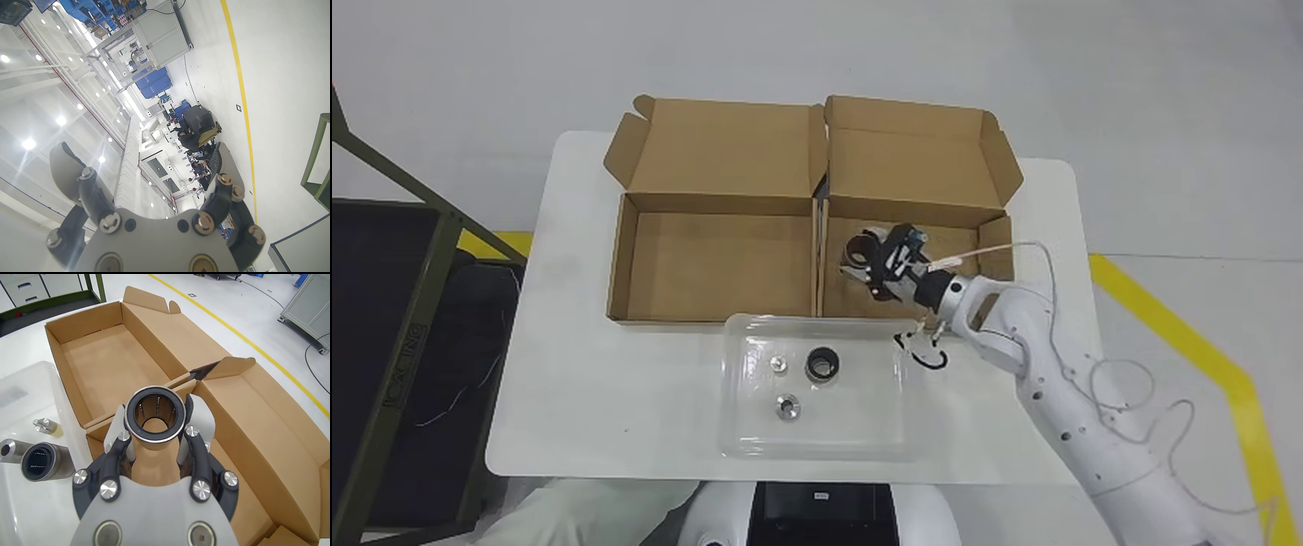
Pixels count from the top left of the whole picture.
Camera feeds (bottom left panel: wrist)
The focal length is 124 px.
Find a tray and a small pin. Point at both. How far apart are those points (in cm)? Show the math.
Tray: pixel (25, 382), depth ≈ 20.0 cm
Small pin: pixel (45, 426), depth ≈ 20.2 cm
Difference in the image plane ≈ 8.6 cm
Depth difference = 20.2 − 20.0 = 0.2 cm
Total distance = √(difference in the image plane² + depth difference²) = √(8.6² + 0.2²) = 8.6 cm
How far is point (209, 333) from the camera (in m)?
1.42
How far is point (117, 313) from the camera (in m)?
0.37
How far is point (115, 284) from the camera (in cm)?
181.6
